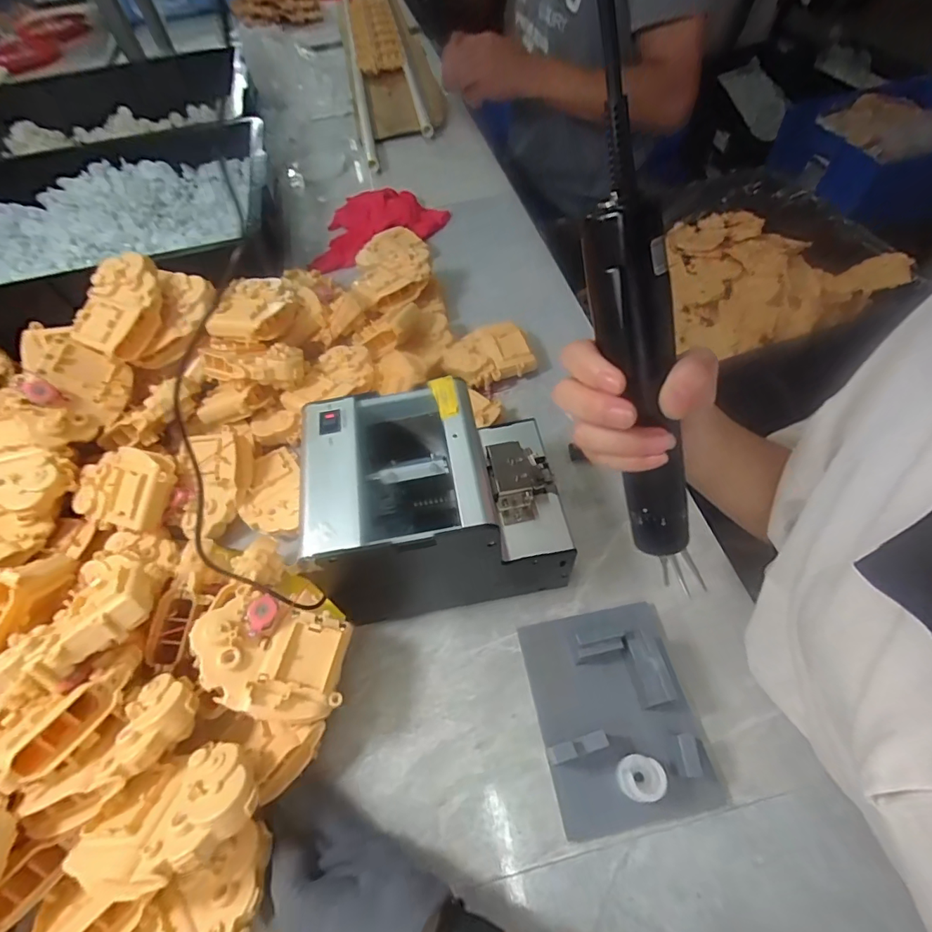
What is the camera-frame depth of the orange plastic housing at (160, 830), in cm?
27.8
